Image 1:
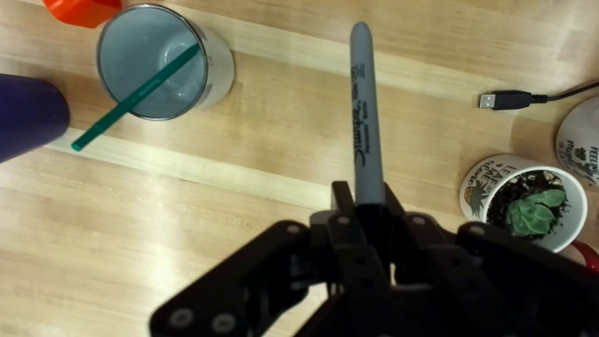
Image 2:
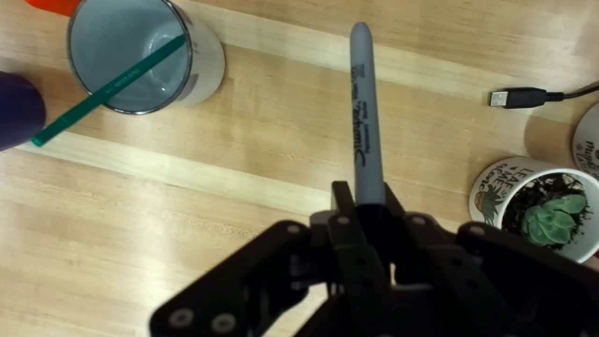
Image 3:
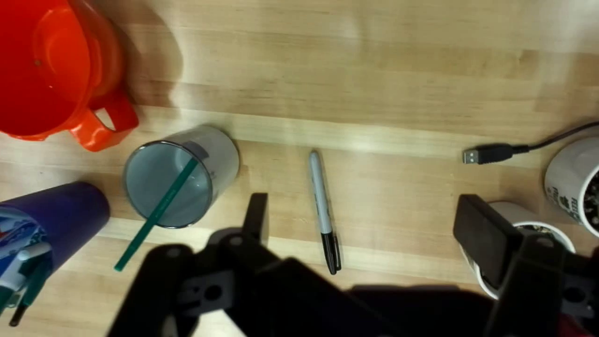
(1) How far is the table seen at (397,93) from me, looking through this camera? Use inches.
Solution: Maybe 12.9 inches.
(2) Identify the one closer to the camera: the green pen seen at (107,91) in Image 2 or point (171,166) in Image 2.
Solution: Closer: the green pen seen at (107,91) in Image 2
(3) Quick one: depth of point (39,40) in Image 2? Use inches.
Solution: It's 11.6 inches away.
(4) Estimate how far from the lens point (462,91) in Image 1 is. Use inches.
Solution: About 12.3 inches.
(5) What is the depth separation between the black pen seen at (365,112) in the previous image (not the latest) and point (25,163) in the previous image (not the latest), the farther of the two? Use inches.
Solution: It's 6.4 inches farther away.
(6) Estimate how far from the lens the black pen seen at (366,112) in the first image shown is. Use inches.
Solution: About 6.5 inches.
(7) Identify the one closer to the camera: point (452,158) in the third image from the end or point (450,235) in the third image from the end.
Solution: That would be point (450,235) in the third image from the end.
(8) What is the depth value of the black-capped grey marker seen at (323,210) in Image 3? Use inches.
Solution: It's about 14.1 inches away.
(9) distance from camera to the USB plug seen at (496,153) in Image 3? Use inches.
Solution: Maybe 12.8 inches.
